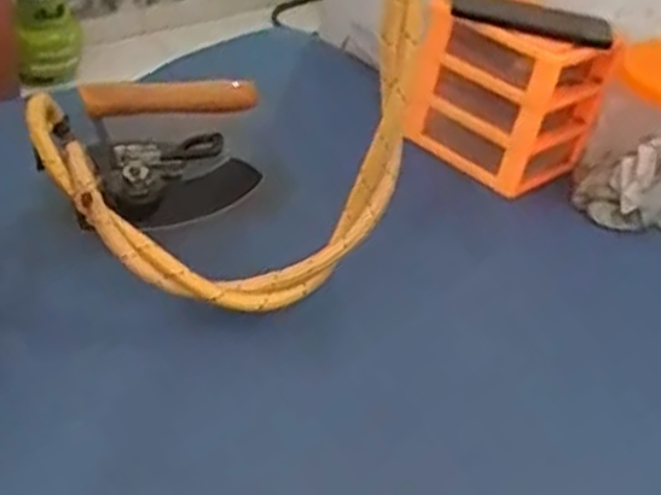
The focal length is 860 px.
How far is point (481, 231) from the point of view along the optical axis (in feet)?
3.24

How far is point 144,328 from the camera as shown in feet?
2.30

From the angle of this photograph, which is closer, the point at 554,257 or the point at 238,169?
the point at 238,169

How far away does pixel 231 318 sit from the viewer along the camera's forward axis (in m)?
0.72

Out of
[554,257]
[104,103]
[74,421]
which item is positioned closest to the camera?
[74,421]

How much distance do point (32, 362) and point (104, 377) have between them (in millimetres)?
58

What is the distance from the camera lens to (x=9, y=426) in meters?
0.63

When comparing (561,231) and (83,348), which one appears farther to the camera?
(561,231)

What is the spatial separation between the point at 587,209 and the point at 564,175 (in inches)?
2.66

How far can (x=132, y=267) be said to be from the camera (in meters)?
0.71

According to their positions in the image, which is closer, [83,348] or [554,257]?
[83,348]

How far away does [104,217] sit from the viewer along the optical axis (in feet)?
2.37

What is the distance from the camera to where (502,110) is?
3.299 feet

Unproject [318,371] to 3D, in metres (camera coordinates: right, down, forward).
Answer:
(-0.010, 0.101, 0.690)

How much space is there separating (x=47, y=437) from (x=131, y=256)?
0.552ft

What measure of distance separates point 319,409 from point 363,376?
0.146 feet

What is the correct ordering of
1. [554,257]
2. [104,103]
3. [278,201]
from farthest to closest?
[554,257] > [278,201] > [104,103]

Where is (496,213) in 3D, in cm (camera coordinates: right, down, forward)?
(18.5, -3.7, 98.8)

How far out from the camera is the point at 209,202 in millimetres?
863

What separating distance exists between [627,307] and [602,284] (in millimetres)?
38

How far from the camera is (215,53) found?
1182 millimetres

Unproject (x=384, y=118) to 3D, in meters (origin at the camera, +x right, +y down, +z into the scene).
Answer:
(0.039, -0.095, 0.652)

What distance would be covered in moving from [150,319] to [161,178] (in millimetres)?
195
